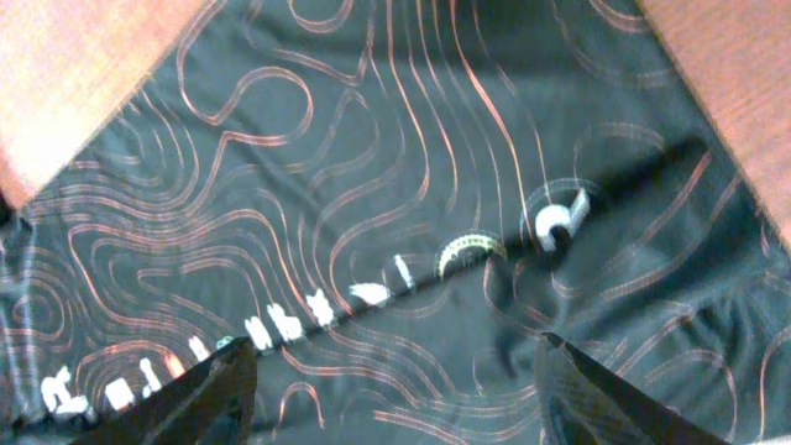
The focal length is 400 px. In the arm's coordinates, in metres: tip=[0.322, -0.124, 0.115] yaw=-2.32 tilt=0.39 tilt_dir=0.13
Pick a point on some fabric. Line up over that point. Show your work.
Fabric: pixel (309, 193)
Where the gripper would land: (464, 245)
Error right in the image ≈ -0.091 m
Error up in the image ≈ 0.023 m
Image right, in the arm's axes = (cos(yaw), sin(yaw)) = (cos(-2.32), sin(-2.32)) = (-0.681, -0.732)
Image up, in the arm's axes = (-sin(yaw), cos(yaw)) = (0.732, -0.681)
Move = error right × image right + error up × image up = -0.091 × (-0.681, -0.732) + 0.023 × (0.732, -0.681) = (0.079, 0.051) m
Target = tip + move = (0.322, -0.124) + (0.079, 0.051) = (0.401, -0.073) m
Distance to move = √(0.079² + 0.051²) = 0.094 m
Lined up before moving (within 0.02 m)? 0.094 ≥ 0.02, so no
